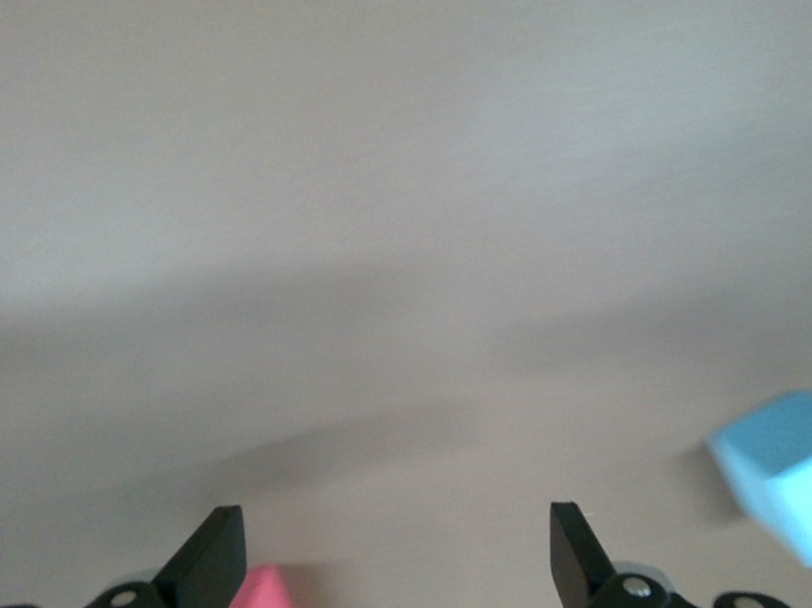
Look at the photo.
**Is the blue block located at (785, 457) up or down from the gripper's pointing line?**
Down.

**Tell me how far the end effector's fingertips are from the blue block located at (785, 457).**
Around 230 millimeters.

